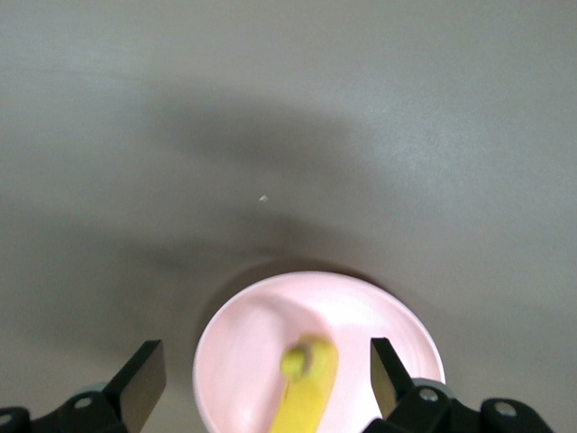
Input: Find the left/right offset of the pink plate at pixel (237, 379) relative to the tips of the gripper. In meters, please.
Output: 0.03 meters left
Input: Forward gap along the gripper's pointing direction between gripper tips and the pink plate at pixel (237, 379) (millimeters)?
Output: around 125 millimeters
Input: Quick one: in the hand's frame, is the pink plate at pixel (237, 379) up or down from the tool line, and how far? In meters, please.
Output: 0.09 meters down
